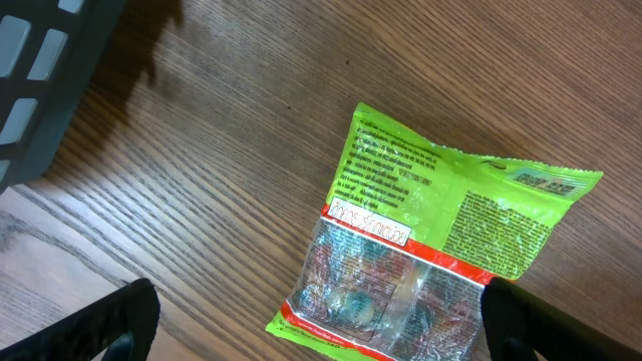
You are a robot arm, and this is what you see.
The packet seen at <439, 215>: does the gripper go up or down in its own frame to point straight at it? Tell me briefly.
Move down.
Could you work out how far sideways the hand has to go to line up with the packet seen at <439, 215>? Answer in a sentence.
The sideways correction needed to align the end effector with the packet seen at <439, 215> is 6.8 cm to the right.
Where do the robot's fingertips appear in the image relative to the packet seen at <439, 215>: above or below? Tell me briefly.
The robot's fingertips appear below the packet seen at <439, 215> in the image.
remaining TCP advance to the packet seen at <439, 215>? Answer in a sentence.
Ignoring sideways offset, the packet seen at <439, 215> is ahead of the fingertips along the gripper's axis by 8.9 cm.
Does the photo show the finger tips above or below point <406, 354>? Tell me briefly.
In the photo, the finger tips are above point <406, 354>.
